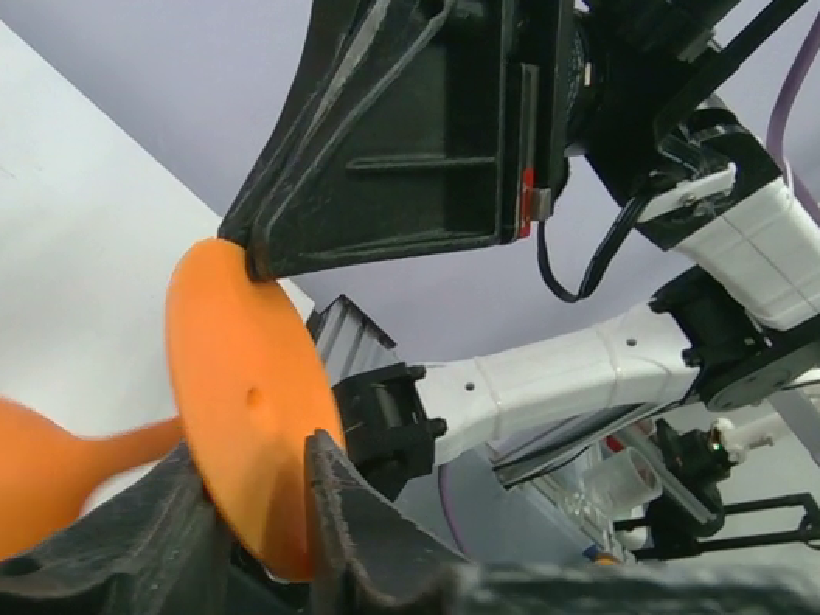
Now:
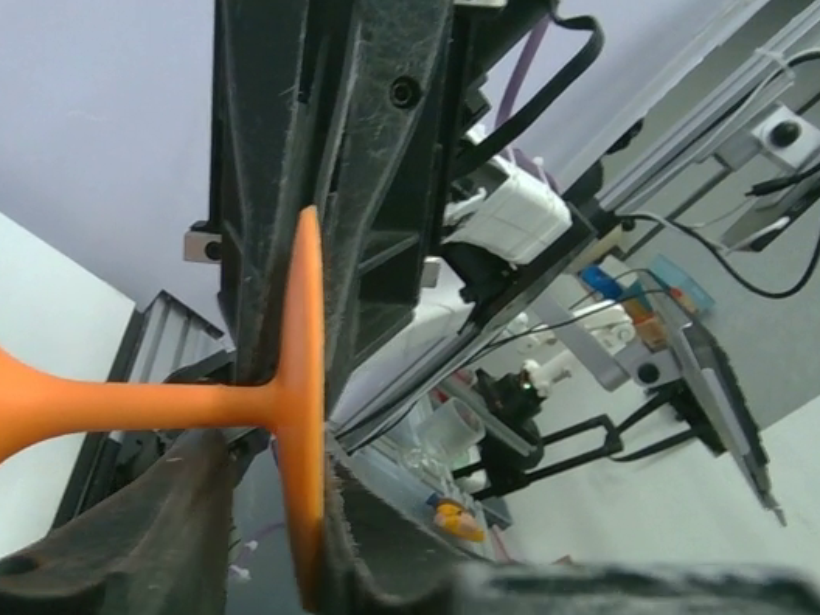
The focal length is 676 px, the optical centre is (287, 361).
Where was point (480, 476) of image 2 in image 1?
[643, 532]
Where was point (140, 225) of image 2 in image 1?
hidden
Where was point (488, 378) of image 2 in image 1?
[670, 430]
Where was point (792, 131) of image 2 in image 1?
out of view
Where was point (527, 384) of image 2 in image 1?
[716, 444]
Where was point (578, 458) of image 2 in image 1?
[767, 537]
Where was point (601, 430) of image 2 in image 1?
[800, 510]
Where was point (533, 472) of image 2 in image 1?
[708, 542]
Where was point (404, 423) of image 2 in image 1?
[571, 466]
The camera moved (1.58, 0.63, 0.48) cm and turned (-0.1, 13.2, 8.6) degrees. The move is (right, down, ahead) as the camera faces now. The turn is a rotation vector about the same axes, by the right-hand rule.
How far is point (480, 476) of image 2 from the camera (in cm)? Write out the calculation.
In image 1: (643, 532)
Lens distortion: small
Corrected for the turn = (643, 532) rotated by (0.1, -13.2, -8.6) degrees = (482, 476)
Shift in x = 482 − 480 = 2 px, too small to triangulate
Depth ≈ 201.6 cm
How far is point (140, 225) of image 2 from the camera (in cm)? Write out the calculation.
In image 1: hidden, so can't triangulate
Depth ≈ 74.9 cm
